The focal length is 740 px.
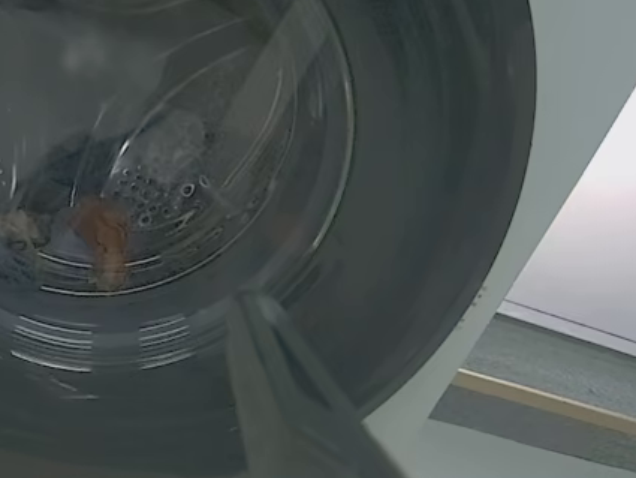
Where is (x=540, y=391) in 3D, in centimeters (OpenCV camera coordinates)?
(38.8, 27.9, 151.1)

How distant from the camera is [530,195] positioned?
1.746 ft

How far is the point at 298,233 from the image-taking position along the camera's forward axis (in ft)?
1.68

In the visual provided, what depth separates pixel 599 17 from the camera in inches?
18.77

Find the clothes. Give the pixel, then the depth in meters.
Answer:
[101,234], 0.507 meters

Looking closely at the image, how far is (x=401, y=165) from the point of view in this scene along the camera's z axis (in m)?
0.48

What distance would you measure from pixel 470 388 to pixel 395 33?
1.15m

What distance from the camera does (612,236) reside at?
1.84 meters

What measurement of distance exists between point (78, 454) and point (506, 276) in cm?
31.4

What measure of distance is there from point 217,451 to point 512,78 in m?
0.29

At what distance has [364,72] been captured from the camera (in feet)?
1.52

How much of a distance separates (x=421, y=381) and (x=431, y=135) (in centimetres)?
19.7

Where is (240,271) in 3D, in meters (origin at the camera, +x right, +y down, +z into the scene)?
(-0.055, 0.024, 0.529)

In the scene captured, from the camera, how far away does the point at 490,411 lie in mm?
1467

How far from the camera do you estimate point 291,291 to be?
0.52 meters
